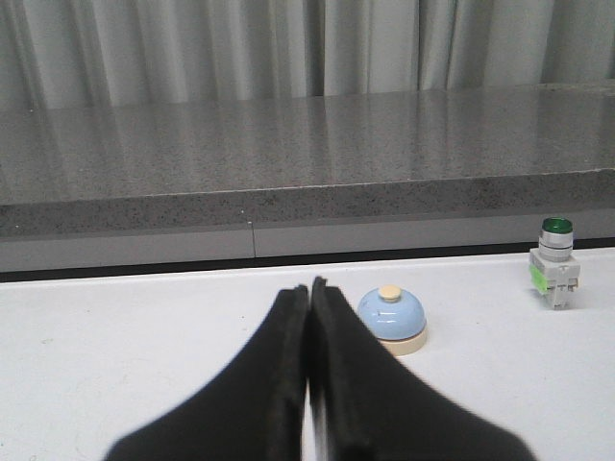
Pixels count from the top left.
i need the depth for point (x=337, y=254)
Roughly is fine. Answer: 0.55 meters
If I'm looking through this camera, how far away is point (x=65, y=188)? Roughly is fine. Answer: 0.54 meters
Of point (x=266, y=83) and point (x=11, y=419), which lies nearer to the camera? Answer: Point (x=11, y=419)
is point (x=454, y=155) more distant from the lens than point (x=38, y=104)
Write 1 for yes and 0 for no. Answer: 0
